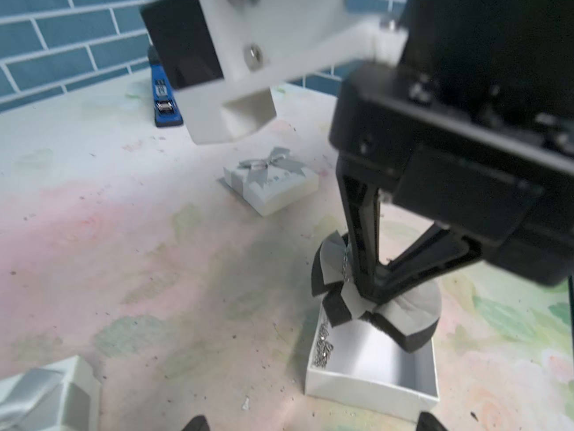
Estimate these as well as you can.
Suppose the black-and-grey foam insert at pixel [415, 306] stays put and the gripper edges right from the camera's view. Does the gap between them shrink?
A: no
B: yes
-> B
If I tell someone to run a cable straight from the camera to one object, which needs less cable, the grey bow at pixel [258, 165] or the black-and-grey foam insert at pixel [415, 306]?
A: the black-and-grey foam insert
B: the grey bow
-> A
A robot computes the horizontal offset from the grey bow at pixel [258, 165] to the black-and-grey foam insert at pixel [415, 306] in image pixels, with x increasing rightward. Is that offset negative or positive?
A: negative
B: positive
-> B
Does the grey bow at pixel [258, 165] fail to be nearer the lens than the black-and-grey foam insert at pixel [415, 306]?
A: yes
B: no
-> A
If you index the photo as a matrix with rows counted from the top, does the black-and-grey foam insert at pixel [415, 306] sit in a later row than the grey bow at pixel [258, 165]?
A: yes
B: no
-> A
